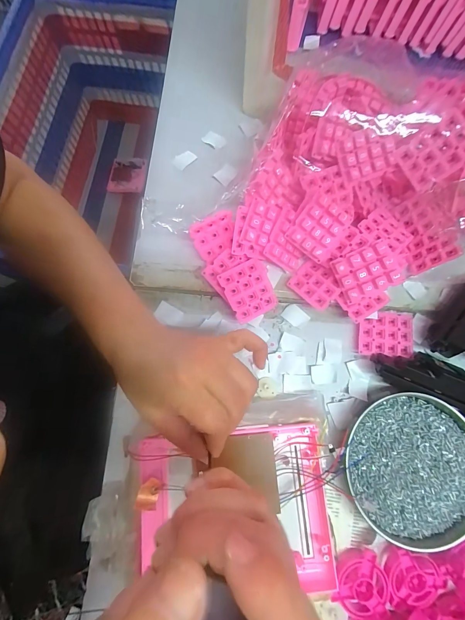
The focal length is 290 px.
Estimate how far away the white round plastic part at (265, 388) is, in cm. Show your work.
Endpoints: (255, 393), (277, 393)
Actual span ≈ 2.4 cm
Apparent span = 277 - 255 = 22 px
Distance = focal length * actual span / apparent span = 290 * 2.4 / 22 = 31.6 cm
